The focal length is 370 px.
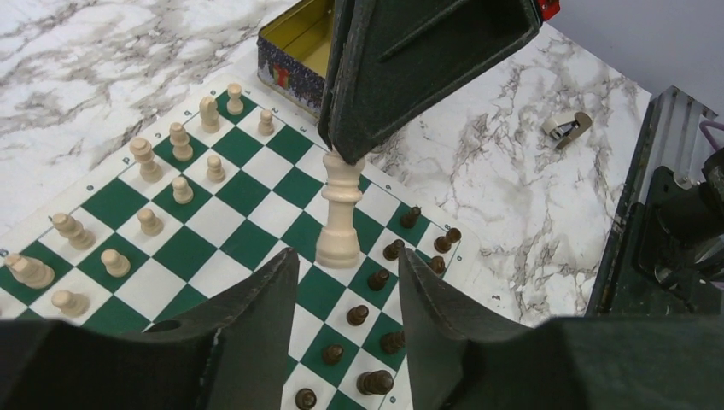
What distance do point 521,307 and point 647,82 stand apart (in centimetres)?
55.1

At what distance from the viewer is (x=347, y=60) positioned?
0.410ft

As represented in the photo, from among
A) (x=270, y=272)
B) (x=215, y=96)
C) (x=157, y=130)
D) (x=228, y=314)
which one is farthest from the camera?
(x=215, y=96)

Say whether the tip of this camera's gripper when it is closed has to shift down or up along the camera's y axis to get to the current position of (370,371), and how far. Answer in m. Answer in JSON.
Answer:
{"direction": "down", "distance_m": 0.115}

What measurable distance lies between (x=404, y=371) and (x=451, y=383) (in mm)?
273

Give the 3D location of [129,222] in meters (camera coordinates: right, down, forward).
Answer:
(-0.198, 0.011, 0.307)

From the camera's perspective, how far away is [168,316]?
11.17 inches

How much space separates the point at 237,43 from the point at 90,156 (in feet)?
0.673

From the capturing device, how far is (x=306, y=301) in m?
0.317

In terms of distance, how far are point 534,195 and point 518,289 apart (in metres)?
0.129

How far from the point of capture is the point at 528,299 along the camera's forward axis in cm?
37.9

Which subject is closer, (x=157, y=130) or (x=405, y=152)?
(x=157, y=130)

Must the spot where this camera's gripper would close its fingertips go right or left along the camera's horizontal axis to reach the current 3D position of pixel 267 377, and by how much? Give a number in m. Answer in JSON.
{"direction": "left", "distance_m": 0.019}

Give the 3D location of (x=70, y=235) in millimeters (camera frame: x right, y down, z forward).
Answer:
(-217, 19, 269)

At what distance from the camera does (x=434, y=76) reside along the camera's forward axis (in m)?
0.132

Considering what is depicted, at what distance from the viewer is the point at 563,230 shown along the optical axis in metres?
0.434

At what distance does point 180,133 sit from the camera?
12.49 inches

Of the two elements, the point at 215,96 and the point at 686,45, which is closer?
the point at 215,96

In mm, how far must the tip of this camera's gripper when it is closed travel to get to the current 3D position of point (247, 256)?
197

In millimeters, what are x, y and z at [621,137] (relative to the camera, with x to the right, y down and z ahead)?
(384, -107, 548)

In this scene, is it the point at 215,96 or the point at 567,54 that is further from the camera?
the point at 567,54

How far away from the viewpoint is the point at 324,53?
0.457 metres

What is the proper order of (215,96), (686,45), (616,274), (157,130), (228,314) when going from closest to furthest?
(228,314) → (157,130) → (215,96) → (616,274) → (686,45)

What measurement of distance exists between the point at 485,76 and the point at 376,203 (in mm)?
285

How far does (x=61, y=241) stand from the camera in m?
0.288

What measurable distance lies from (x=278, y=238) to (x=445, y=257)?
6.49 inches

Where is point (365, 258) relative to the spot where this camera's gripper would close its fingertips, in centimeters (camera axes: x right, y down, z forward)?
(0.8, 2.7, 20.1)
